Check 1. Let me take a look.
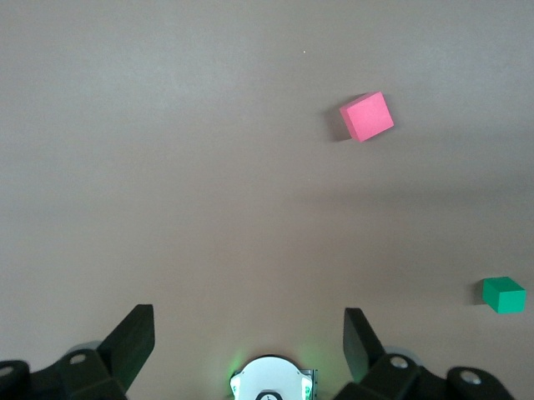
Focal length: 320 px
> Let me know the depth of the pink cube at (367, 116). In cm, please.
It's 51.3 cm away.
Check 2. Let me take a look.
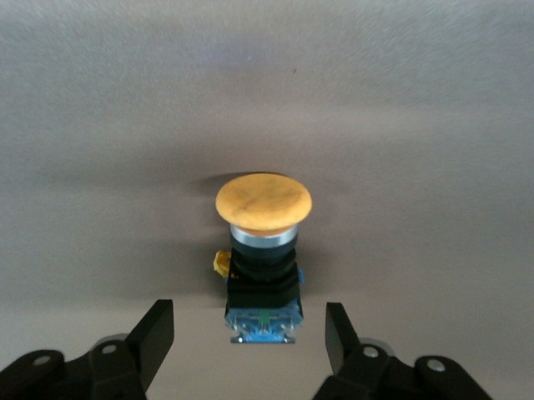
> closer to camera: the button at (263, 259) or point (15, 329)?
The button at (263, 259) is closer.
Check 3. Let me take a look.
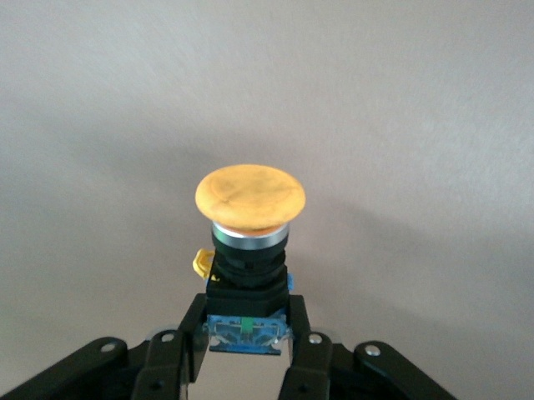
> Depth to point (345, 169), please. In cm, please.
Depth: 20.2 cm.
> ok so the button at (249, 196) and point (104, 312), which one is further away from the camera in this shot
Point (104, 312), by depth.
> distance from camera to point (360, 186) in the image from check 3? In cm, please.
Somewhere near 20.2 cm.
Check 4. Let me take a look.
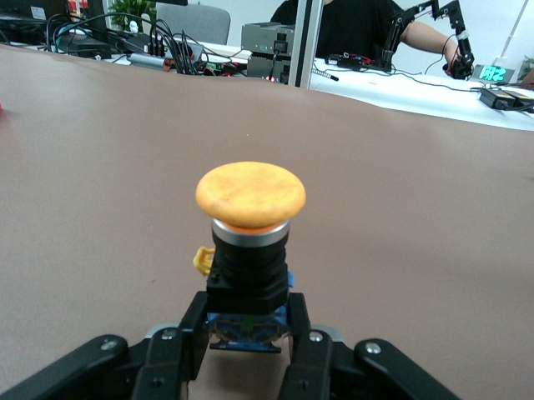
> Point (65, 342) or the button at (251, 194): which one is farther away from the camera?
The more distant is point (65, 342).
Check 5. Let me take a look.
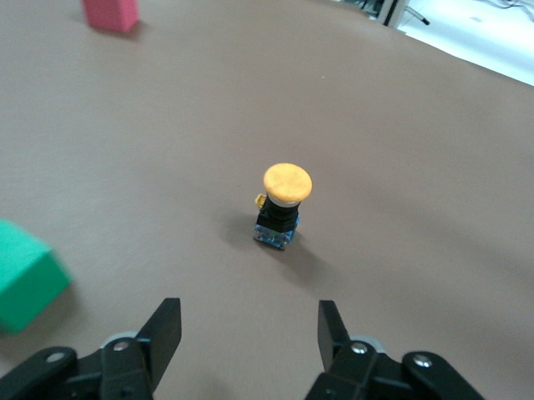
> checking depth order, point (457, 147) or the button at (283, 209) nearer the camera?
the button at (283, 209)
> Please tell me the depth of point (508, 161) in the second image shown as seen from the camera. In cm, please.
Point (508, 161) in the second image shown sits about 14.2 cm away.
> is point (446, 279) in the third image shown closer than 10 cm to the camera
nope
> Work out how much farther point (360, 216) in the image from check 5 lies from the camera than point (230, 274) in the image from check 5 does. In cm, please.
That's about 6.2 cm.
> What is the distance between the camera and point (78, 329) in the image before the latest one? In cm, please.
Close to 16.9 cm.
